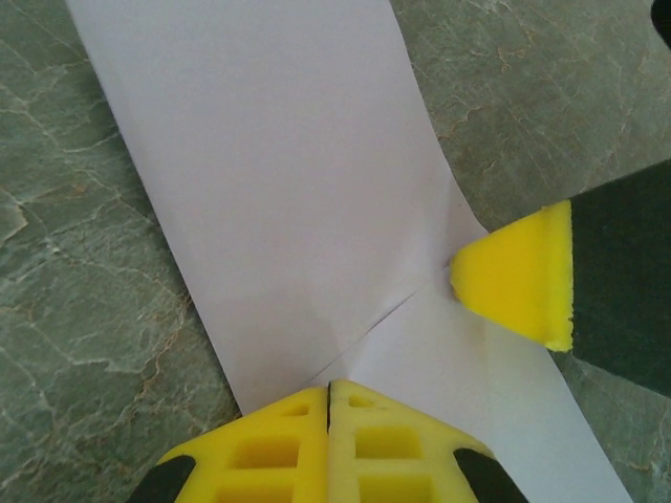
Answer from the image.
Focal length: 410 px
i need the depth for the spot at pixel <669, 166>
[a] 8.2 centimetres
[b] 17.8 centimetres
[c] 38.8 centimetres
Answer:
a
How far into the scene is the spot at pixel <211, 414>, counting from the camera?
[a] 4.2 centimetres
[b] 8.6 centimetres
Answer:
b
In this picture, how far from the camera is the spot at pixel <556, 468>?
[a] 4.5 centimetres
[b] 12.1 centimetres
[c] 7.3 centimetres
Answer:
b
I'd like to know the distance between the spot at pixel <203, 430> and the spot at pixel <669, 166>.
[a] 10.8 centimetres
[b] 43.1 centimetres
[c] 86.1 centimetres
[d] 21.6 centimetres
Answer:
a
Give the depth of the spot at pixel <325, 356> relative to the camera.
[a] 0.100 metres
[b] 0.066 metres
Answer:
a
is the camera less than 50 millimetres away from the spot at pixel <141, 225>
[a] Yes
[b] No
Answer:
b
